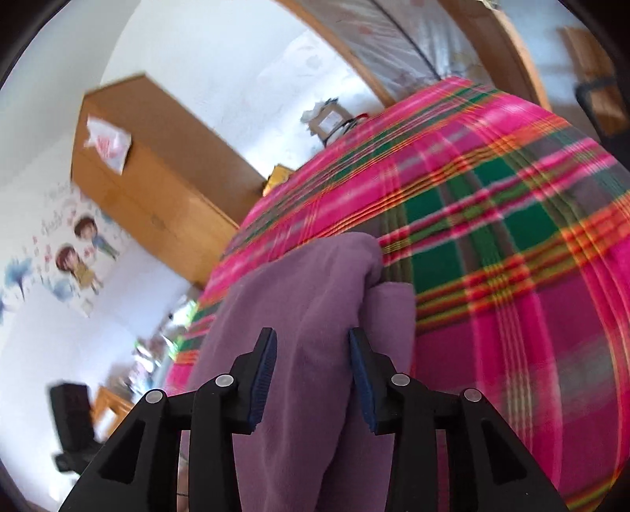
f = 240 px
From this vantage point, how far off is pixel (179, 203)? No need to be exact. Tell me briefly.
Roughly 47 inches from the viewpoint.

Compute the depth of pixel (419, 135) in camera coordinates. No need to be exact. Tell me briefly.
Maybe 12 inches.

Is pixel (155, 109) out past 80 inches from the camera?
No.

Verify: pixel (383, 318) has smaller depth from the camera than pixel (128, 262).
Yes.

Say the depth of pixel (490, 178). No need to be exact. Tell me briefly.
6 inches from the camera.

